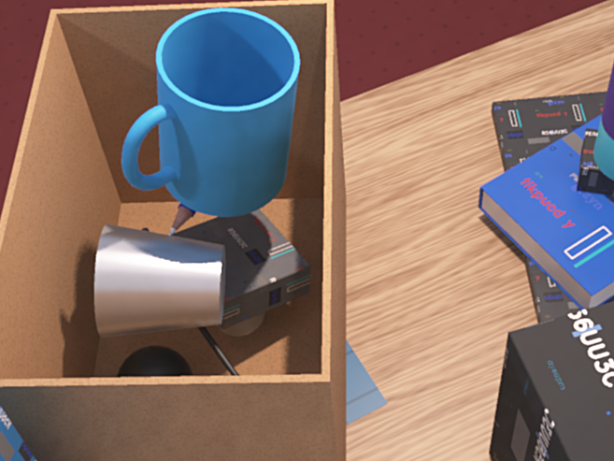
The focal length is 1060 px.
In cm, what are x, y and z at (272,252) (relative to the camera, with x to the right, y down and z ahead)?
(-2.6, 1.7, 79.5)

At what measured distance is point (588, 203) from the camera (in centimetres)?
83.7

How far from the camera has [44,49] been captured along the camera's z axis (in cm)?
72.6

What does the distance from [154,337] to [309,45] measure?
0.853ft

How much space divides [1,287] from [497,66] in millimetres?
546

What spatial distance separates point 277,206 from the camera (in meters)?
0.91

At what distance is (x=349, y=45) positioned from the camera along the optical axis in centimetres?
231.8

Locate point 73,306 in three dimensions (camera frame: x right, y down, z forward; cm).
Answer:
(-17.0, 5.5, 77.0)

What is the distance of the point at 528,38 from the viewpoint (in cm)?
101.1

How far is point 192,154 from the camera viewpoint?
2.204 feet

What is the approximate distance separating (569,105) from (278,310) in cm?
32.4

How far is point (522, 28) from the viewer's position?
91.00 inches

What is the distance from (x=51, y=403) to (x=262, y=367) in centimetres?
25.3

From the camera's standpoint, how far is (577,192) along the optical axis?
2.772 ft

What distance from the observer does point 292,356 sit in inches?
32.17

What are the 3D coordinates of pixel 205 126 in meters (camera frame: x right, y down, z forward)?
(-0.062, -0.063, 0.646)
